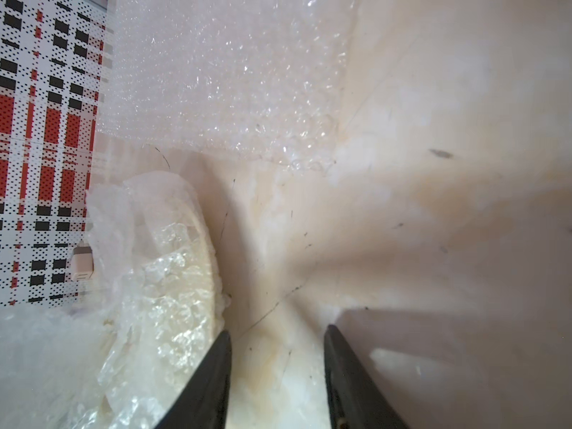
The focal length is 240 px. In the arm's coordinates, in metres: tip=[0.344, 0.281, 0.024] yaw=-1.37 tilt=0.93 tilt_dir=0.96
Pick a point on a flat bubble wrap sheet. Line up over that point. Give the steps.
Flat bubble wrap sheet: pixel (225, 74)
Where the gripper would land: (299, 337)
Error right in the picture ≈ -0.054 m
Error up in the picture ≈ 0.145 m
Picture right, in the arm's axes = (cos(yaw), sin(yaw)) = (cos(-1.37), sin(-1.37)) = (0.199, -0.980)
Picture up, in the arm's axes = (-sin(yaw), cos(yaw)) = (0.980, 0.199)
Move = error right · picture right + error up · picture up = -0.054 · (0.199, -0.980) + 0.145 · (0.980, 0.199) = (0.131, 0.082) m
Goal = tip + move = (0.344, 0.281) + (0.131, 0.082) = (0.475, 0.363) m
Length of the move = √(0.131² + 0.082²) = 0.155 m
Lined up to begin with (within 0.02 m)? 0.155 ≥ 0.02, so no
